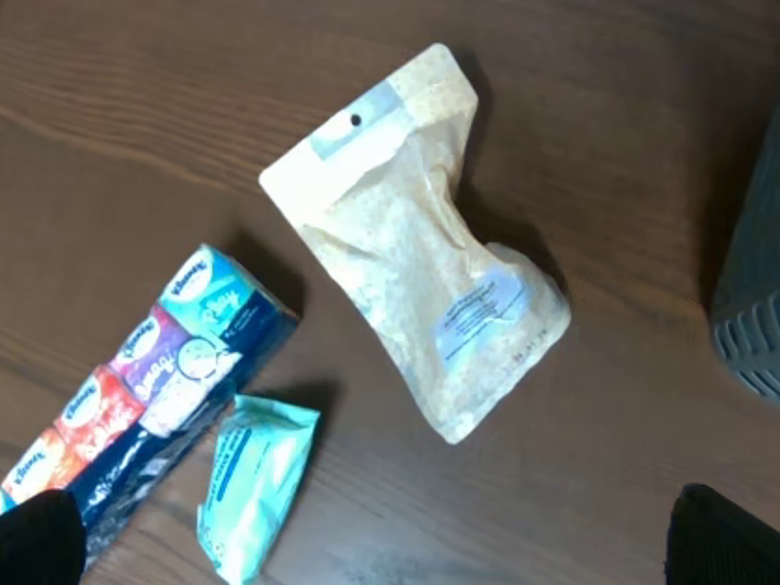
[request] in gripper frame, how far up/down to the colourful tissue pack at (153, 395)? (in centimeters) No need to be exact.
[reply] 14 cm down.
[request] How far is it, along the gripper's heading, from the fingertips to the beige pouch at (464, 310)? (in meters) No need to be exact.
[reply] 0.25 m.
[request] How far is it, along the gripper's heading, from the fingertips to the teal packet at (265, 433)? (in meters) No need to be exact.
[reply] 0.23 m.
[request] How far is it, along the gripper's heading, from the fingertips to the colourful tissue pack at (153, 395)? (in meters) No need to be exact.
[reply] 0.25 m.
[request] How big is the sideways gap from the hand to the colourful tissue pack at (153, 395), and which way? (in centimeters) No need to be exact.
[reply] 11 cm to the left.
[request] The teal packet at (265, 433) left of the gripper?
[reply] Yes.
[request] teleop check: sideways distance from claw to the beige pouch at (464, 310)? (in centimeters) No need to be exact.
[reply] 8 cm to the right.
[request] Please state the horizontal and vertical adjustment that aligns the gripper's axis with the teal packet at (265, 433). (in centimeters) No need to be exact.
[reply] 4 cm to the left, 16 cm down.
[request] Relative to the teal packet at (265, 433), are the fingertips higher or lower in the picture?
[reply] Lower.
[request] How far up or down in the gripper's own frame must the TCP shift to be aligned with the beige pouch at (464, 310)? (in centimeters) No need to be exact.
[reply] 9 cm down.
